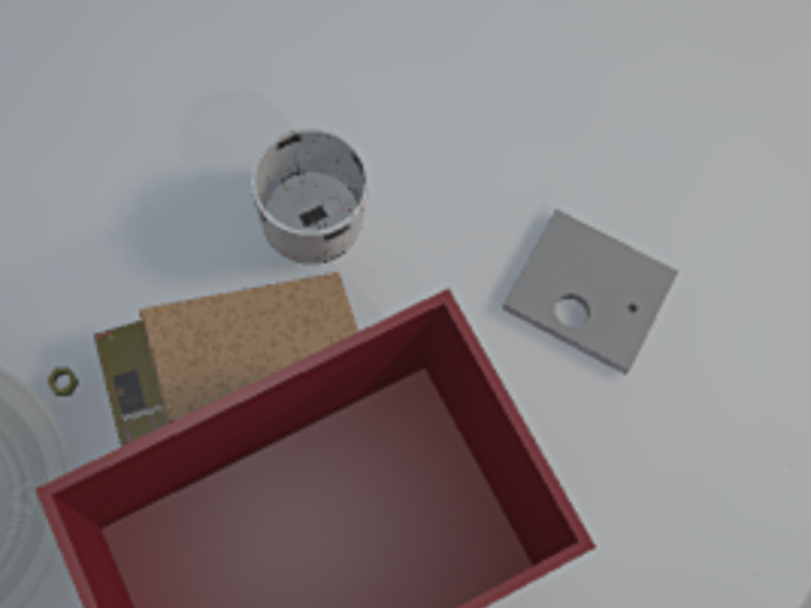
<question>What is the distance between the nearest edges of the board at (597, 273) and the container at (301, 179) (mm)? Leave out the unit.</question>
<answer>103</answer>
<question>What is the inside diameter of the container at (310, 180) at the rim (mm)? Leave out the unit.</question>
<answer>67</answer>
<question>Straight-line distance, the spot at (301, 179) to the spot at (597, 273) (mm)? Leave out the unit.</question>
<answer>202</answer>
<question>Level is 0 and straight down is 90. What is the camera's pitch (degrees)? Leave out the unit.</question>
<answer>72</answer>
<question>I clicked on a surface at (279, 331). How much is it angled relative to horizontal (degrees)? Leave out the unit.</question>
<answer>17</answer>
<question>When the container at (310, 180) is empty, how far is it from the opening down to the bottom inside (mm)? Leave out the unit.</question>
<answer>57</answer>
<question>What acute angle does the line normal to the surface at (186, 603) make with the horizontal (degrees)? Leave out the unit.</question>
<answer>90</answer>
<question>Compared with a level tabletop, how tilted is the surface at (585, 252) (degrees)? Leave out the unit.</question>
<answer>0</answer>
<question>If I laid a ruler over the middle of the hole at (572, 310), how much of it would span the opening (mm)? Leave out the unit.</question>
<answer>22</answer>
